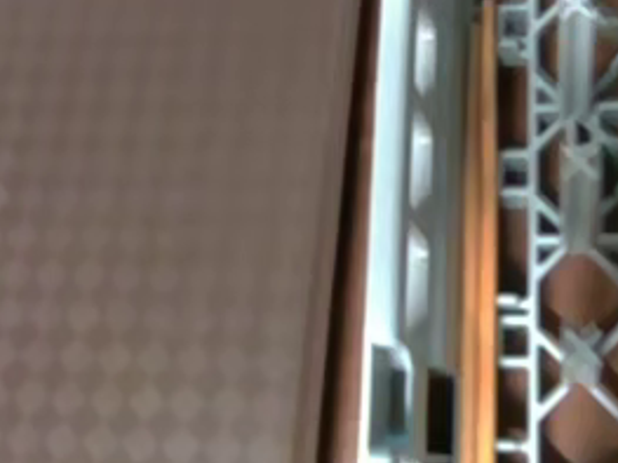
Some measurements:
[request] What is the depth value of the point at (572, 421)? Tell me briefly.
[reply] Maybe 0.273 m.
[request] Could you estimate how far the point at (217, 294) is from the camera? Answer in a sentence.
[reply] I'd say 0.335 m.
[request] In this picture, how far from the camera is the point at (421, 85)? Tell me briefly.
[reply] 0.256 m.
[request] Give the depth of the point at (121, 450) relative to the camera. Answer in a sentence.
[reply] I'd say 0.329 m.
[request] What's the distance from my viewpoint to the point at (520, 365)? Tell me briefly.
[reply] Approximately 0.272 m.
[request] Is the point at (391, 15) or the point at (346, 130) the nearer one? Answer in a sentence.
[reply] The point at (391, 15) is in front.
